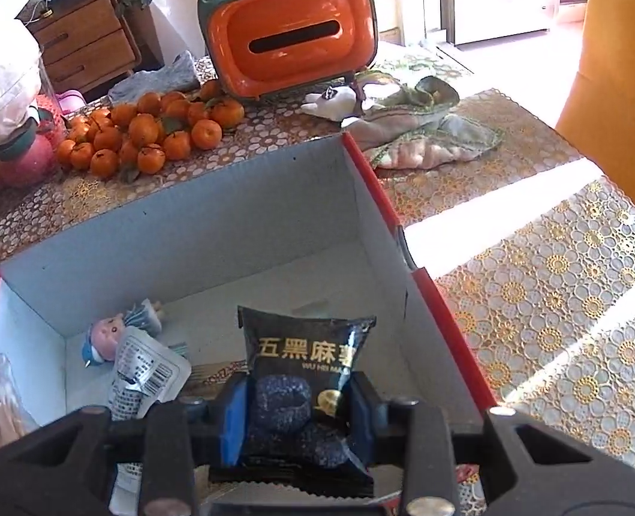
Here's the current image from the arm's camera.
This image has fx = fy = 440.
Prompt: Is it more than 6 inches from the camera to the point at x=596, y=231?
Response: Yep.

Prompt: Any idea how far the point at x=91, y=461 is from the point at x=294, y=137? Tell me briefly.
Response: The Euclidean distance from the point at x=91, y=461 to the point at x=294, y=137 measures 17.0 inches.

Prompt: How long would a straight line from the point at x=157, y=439 to the point at x=596, y=231 be? Tell me briefly.
Response: The point at x=157, y=439 and the point at x=596, y=231 sit about 14.9 inches from each other.

Prompt: distance from the point at x=588, y=384 to the point at x=572, y=57? Tell me briefly.
Response: The distance of the point at x=588, y=384 from the point at x=572, y=57 is about 68.9 inches.

Prompt: i need the depth for the point at x=572, y=57
Tell me briefly.
Response: The camera is separated from the point at x=572, y=57 by 58.3 inches.

Prompt: Distance of the point at x=157, y=439 from camera < 2 inches?
Response: Nope.

Prompt: depth from camera for the point at x=588, y=384
Tell me briefly.
Response: The distance between the lens and the point at x=588, y=384 is 10.2 inches.

